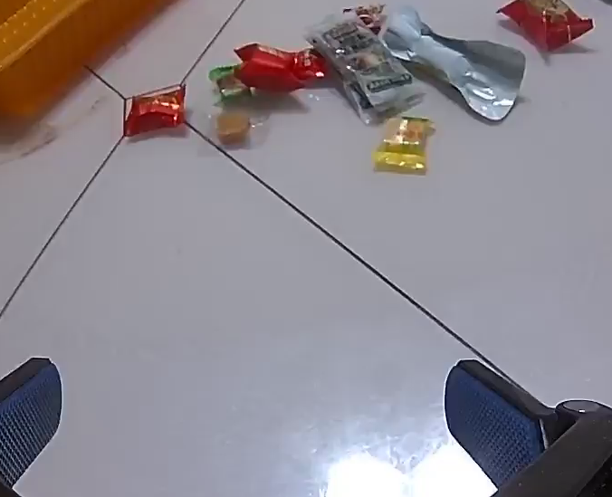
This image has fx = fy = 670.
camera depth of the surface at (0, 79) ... 0.457 m.
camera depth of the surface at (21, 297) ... 0.387 m.
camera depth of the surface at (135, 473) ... 0.307 m.
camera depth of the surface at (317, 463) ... 0.299 m.
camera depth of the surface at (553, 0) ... 0.442 m.
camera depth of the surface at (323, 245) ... 0.379 m.
